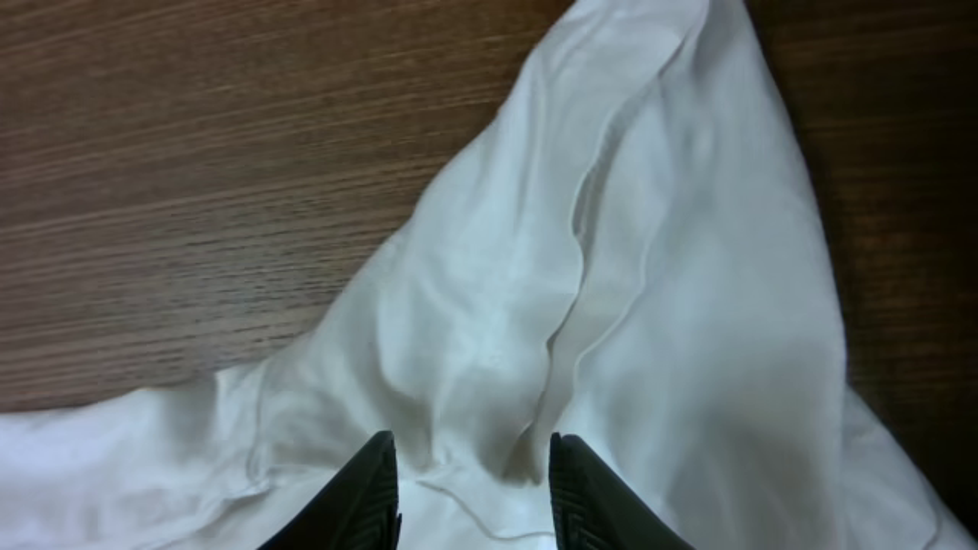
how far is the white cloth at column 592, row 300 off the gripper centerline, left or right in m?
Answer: 0.027 metres right
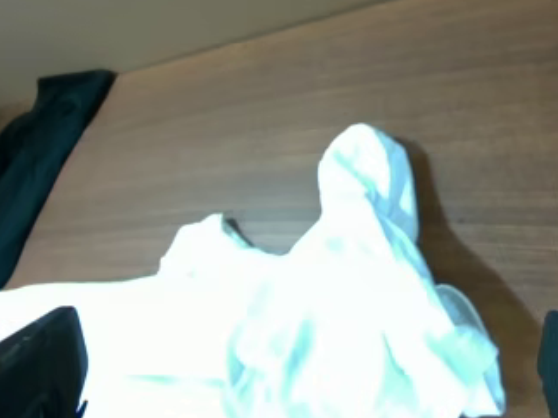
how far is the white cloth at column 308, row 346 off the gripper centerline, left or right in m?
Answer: 0.012 metres left
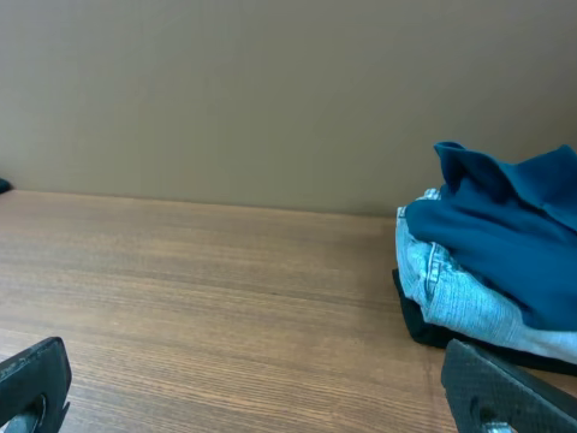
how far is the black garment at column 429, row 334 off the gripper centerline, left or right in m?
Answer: 0.148 metres right
